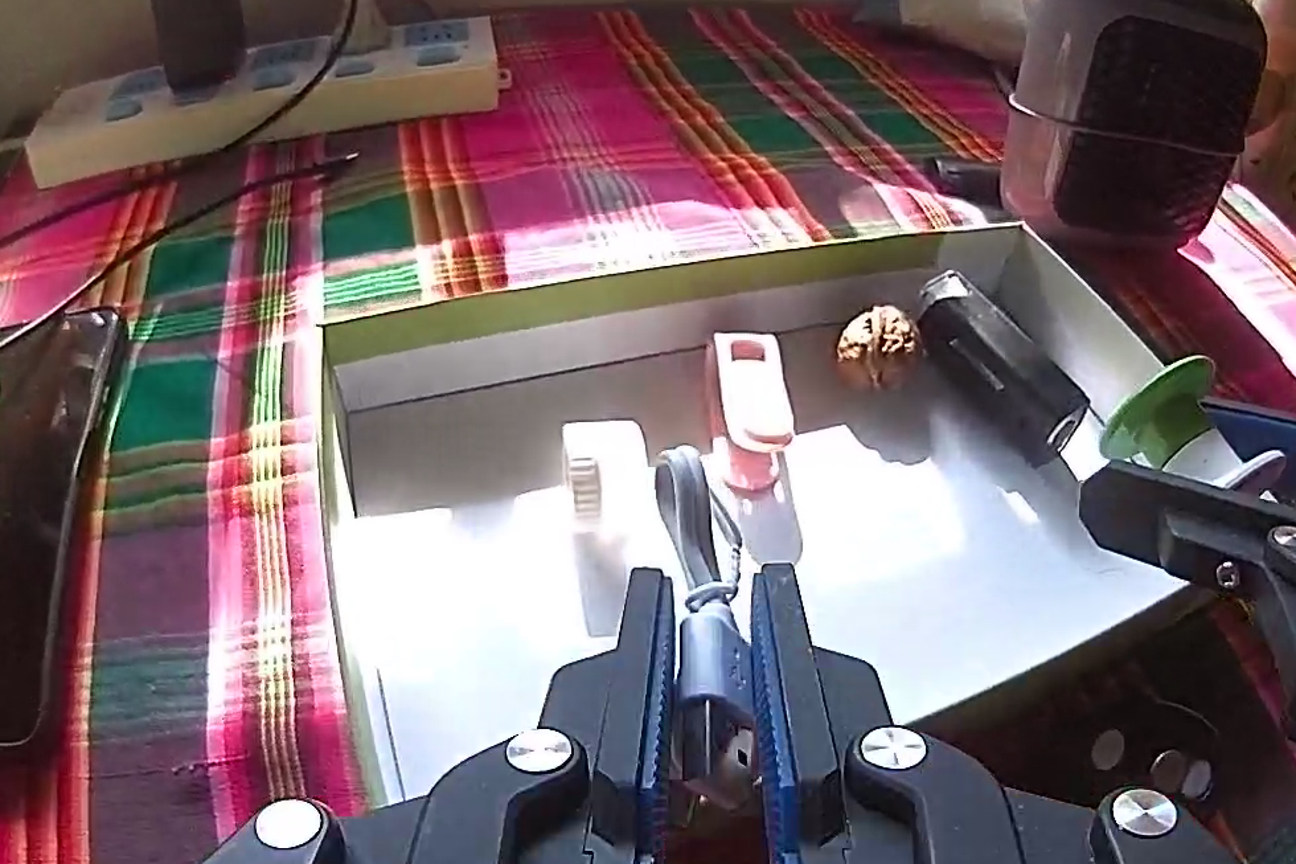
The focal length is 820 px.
<question>If the black phone were turned to face the walnut, would it be facing to the right or left in the photo?
1) left 2) right</question>
<answer>2)</answer>
<question>Which of the black phone or the power strip survives longer if the picture is cropped downward from its top?
1) the black phone 2) the power strip</question>
<answer>1)</answer>
<question>If the black phone had to be moved to sit on the centre marker, should it go right or left?
1) left 2) right</question>
<answer>2)</answer>
<question>With pixel rows counted downward from the top edge, which has the smaller row number, the power strip or the walnut?
1) the walnut 2) the power strip</question>
<answer>2)</answer>
<question>Is a small rightward camera yaw a good way to centre the power strip?
1) no 2) yes</question>
<answer>1)</answer>
<question>Looking from the camera, where would a wedge on the walnut stop it from drifting sideways into the power strip, left or right?
1) right 2) left</question>
<answer>2)</answer>
